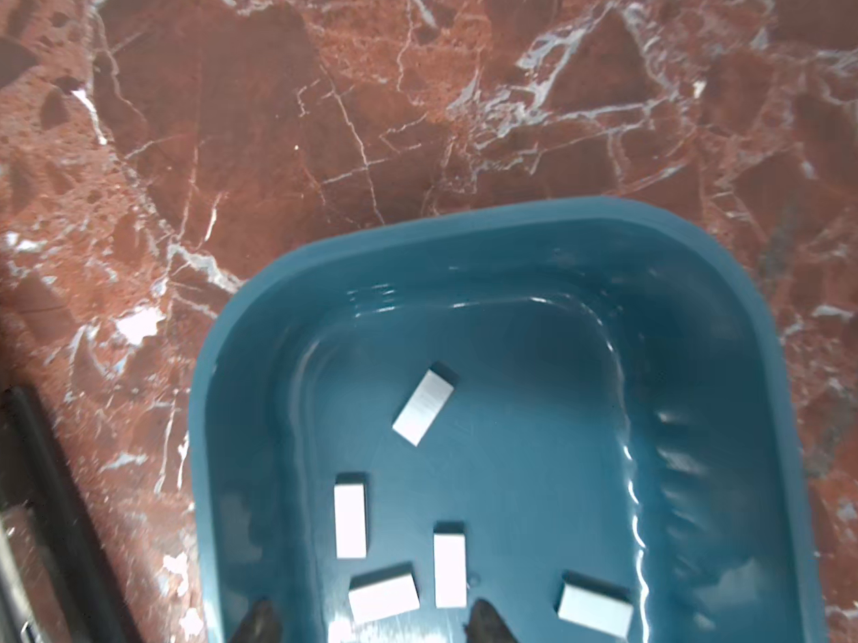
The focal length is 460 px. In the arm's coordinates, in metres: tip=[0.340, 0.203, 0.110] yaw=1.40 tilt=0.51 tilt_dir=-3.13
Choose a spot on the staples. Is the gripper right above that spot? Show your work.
Staples: pixel (425, 406)
Going straight down, the gripper lands at: (383, 496)
Gap right in the picture: about 0.017 m
Gap up in the picture: about 0.034 m
Picture right, in the arm's axes = (cos(yaw), sin(yaw)) = (cos(1.40), sin(1.40)) = (0.170, 0.985)
Picture up, in the arm's axes = (-sin(yaw), cos(yaw)) = (-0.985, 0.170)
Move = gap right * picture right + gap up * picture up = 0.017 * (0.170, 0.985) + 0.034 * (-0.985, 0.170) = (-0.031, 0.023) m
New position = tip + move = (0.340, 0.203) + (-0.031, 0.023) = (0.309, 0.226) m
Distance to move = sqrt((-0.031)^2 + 0.023^2) = 0.039 m
Lined up (within 0.02 m)? 0.039 >= 0.02, so no
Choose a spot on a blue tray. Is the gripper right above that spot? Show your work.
Blue tray: pixel (227, 399)
Going straight down, the gripper lands at: (383, 496)
Gap right in the picture: about -0.045 m
Gap up in the picture: about 0.040 m
Picture right, in the arm's axes = (cos(yaw), sin(yaw)) = (cos(1.40), sin(1.40)) = (0.170, 0.985)
Picture up, in the arm's axes = (-sin(yaw), cos(yaw)) = (-0.985, 0.170)
Move = gap right * picture right + gap up * picture up = -0.045 * (0.170, 0.985) + 0.040 * (-0.985, 0.170) = (-0.047, -0.038) m
New position = tip + move = (0.340, 0.203) + (-0.047, -0.038) = (0.293, 0.165) m
Distance to move = sqrt((-0.047)^2 + (-0.038)^2) = 0.060 m
Lined up (within 0.02 m)? 0.060 >= 0.02, so no
